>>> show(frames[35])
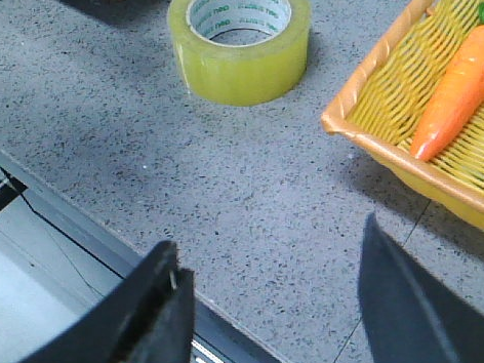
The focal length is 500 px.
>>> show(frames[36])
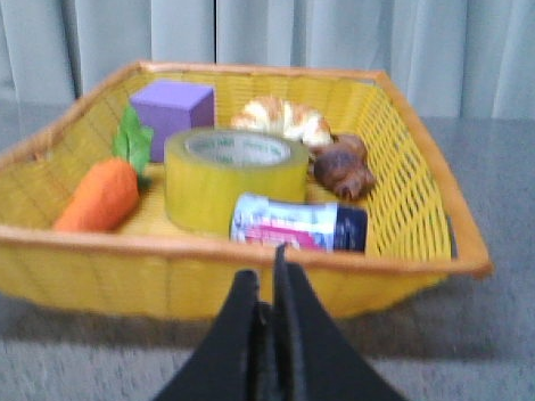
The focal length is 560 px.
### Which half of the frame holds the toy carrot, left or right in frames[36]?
left

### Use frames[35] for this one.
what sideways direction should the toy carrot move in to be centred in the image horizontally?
left

